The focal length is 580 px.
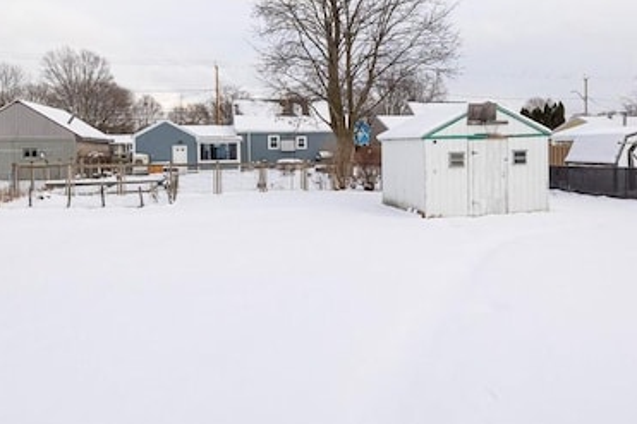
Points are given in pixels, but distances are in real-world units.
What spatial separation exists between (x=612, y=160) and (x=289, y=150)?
23.6 meters

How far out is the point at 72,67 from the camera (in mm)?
60628

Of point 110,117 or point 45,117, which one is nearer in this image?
point 45,117

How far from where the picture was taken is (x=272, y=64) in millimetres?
22993

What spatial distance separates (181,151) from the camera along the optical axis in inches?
1559

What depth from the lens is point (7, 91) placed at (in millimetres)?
68134

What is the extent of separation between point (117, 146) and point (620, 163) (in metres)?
40.7

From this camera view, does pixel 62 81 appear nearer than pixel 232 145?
No

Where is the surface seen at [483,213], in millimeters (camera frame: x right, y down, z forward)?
(4136, 37, 14472)

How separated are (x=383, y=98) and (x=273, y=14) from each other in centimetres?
560

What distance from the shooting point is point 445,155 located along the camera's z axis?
14.2 m

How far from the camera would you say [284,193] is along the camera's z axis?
20845mm

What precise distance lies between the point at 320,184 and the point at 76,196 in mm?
8973

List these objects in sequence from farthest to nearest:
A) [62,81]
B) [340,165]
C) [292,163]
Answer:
1. [62,81]
2. [292,163]
3. [340,165]

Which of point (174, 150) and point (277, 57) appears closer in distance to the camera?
point (277, 57)

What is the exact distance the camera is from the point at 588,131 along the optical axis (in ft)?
83.3

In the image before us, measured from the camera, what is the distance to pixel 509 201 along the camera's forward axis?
14.6m

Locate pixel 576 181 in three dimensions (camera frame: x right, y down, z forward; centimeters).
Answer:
(946, -113, 2098)

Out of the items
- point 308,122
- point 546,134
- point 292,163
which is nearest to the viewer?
point 546,134

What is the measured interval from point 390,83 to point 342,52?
2308 mm

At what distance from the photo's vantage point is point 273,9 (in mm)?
22534

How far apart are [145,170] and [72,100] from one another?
35095 millimetres

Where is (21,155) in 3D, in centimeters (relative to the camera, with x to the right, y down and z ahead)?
(-1649, -319, 3260)
